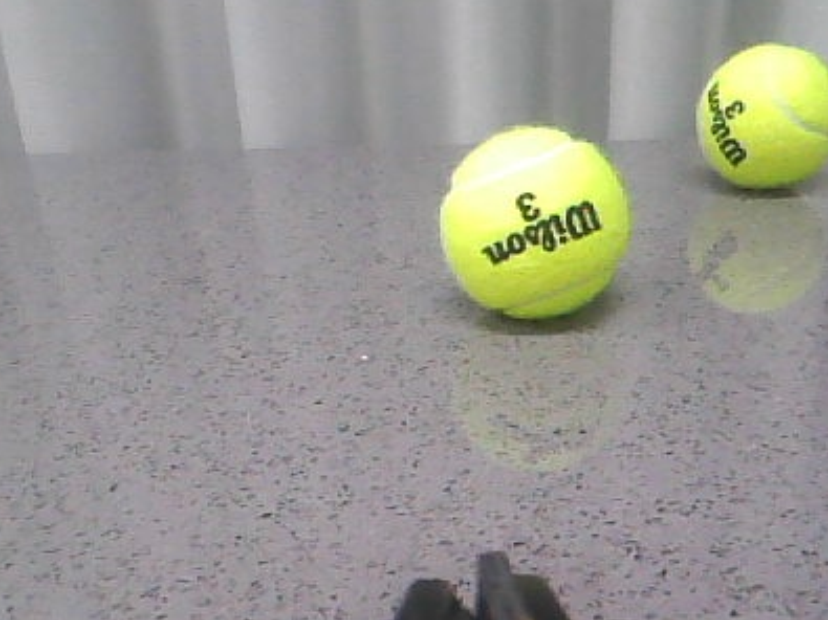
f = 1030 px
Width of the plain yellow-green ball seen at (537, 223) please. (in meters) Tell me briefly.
In reality, the plain yellow-green ball seen at (537, 223) is 0.07 m wide.

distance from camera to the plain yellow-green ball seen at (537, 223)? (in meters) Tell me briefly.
The plain yellow-green ball seen at (537, 223) appears at a camera distance of 0.34 m.

